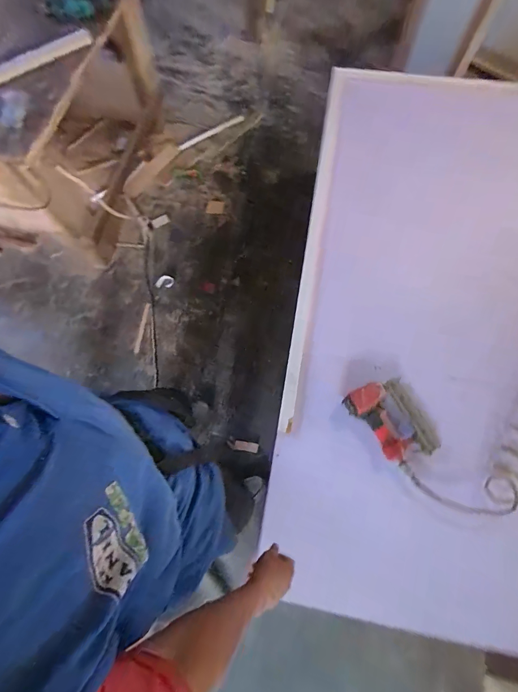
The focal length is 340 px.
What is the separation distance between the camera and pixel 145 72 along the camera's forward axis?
1.773 metres

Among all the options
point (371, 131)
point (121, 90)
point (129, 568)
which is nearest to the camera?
point (129, 568)

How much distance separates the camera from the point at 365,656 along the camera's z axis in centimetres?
151.8

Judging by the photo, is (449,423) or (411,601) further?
(449,423)

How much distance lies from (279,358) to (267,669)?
4.356 ft

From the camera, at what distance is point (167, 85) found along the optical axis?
1985 mm

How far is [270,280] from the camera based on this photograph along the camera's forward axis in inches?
65.56

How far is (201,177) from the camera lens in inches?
70.63

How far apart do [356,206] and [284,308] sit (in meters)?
0.818

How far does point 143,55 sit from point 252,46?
744 millimetres

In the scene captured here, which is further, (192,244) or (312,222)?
(312,222)

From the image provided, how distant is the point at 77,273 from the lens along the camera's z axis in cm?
160.5

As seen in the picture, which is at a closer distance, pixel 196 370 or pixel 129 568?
pixel 129 568

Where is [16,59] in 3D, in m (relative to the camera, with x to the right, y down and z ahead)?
(-0.705, -0.834, 0.980)

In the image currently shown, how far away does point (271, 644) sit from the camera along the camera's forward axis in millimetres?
1537

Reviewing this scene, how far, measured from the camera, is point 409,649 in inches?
59.13

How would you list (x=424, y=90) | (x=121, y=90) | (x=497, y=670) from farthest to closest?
(x=121, y=90) → (x=424, y=90) → (x=497, y=670)

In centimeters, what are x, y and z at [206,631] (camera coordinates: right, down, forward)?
(-6.9, 37.7, 44.5)

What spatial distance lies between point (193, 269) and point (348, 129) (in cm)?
99.2

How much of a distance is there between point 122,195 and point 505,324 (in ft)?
5.707

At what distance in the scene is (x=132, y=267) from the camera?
165.1cm

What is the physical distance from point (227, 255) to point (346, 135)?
0.811m

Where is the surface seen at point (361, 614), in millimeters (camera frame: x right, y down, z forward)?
(238, 620, 780)
